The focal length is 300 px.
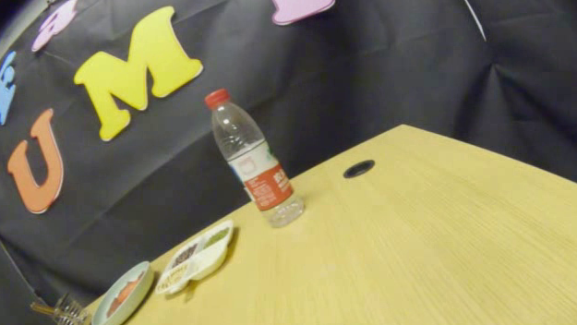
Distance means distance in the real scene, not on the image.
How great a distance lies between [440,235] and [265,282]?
0.194m

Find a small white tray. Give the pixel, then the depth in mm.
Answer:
(196,256), 478 mm

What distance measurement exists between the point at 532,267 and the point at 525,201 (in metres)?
0.089

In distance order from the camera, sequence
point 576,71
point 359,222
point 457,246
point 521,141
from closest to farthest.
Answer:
point 457,246, point 359,222, point 576,71, point 521,141

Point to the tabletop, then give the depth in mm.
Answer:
(510, 249), 158 mm

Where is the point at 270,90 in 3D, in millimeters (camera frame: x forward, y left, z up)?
(751, 55, 210)

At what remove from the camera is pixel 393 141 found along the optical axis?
21.63 inches

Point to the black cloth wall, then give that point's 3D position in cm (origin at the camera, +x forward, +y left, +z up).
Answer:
[572, 46], at (35.9, -53.2, 33.6)

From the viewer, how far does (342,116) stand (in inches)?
30.15

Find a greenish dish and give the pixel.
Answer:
(121, 295)

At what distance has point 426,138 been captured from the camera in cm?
48.1

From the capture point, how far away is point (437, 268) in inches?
7.31

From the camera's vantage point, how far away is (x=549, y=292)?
0.346 feet

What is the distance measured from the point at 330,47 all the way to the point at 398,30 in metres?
0.192

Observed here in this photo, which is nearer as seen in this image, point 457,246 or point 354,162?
point 457,246

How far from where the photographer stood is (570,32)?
34.7 centimetres

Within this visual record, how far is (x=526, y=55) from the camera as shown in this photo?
1.684ft

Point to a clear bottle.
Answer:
[250,156]

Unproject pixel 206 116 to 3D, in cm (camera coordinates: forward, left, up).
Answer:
(75.6, 22.2, 14.2)

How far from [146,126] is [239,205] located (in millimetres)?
377

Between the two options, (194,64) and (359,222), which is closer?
(359,222)

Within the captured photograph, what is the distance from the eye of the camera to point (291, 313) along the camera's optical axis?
22.8 centimetres
